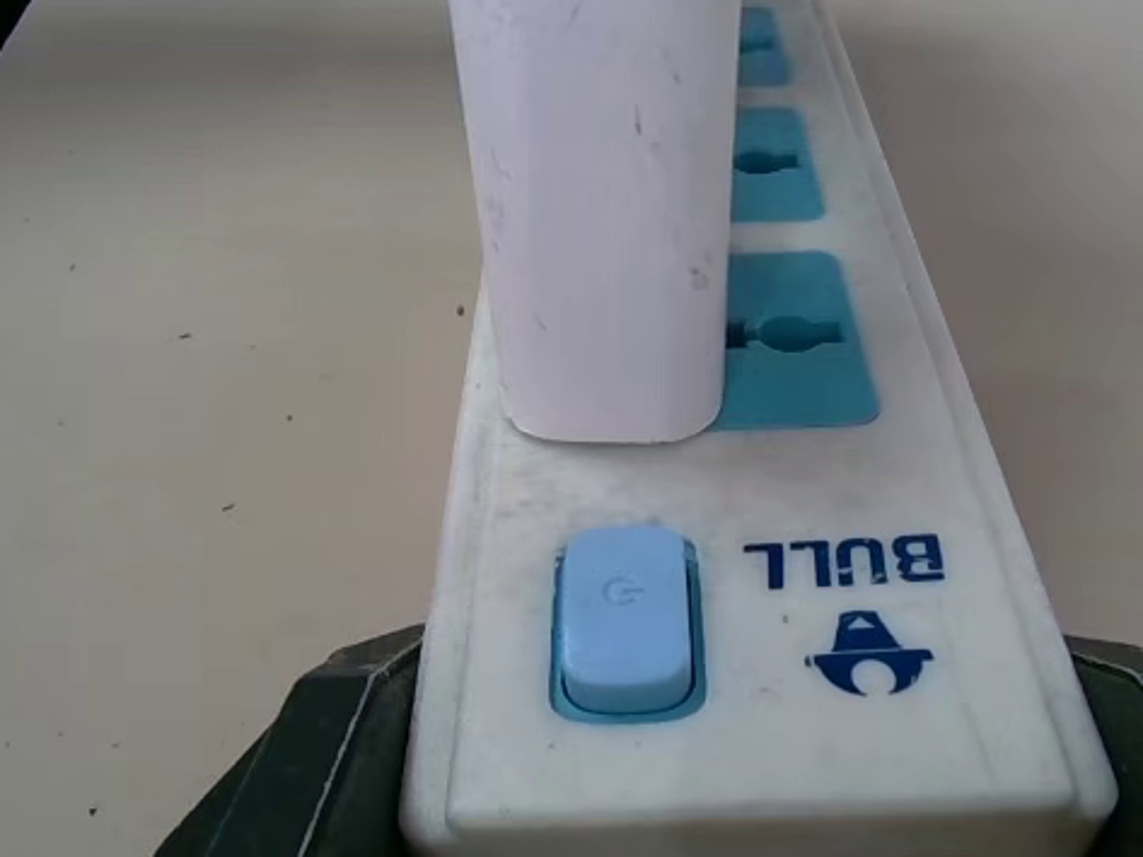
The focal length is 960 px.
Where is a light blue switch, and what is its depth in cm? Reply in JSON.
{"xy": [622, 624], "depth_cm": 7.7}
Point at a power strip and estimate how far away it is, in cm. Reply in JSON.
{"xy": [912, 691], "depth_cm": 7.6}
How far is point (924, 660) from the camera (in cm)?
7.7
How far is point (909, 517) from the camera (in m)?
0.087
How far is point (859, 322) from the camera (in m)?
0.105
